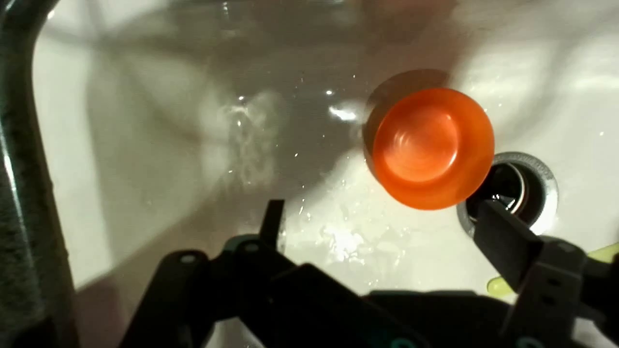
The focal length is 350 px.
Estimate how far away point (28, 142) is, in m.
0.20
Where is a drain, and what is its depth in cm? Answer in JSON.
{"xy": [544, 193], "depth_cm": 38.5}
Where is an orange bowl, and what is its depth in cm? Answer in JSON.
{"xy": [433, 147], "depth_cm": 38.1}
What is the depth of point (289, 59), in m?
0.37
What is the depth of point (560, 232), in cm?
39.8
